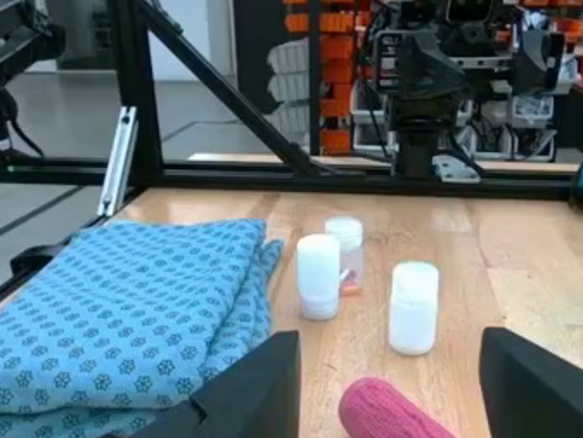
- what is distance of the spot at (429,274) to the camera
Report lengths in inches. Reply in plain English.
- The spot at (429,274) has a depth from the camera of 15.0 inches.
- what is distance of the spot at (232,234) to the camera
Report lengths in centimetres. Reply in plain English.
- In this image, the depth of the spot at (232,234) is roughly 47.4 centimetres.
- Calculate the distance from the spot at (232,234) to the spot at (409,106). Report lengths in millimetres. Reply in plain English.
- The segment joining the spot at (232,234) and the spot at (409,106) has a length of 316 millimetres.
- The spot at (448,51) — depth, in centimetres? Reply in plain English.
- From the lens, the spot at (448,51) is about 53.5 centimetres away.
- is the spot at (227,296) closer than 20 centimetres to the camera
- no
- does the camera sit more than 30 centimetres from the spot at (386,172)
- yes
